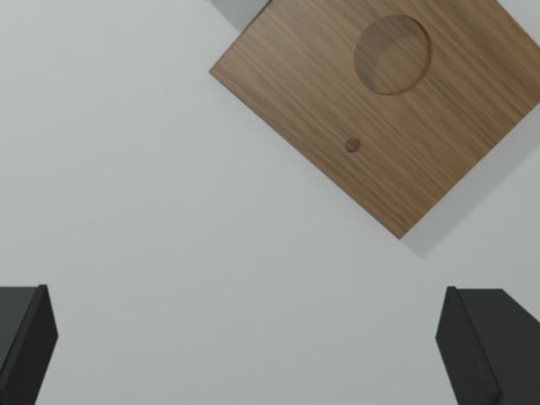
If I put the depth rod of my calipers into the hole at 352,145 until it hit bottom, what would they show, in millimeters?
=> 4
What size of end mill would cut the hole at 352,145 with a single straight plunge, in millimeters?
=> 8
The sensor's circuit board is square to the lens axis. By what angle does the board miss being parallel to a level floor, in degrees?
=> 20
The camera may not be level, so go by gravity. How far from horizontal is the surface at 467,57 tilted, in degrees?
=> 0
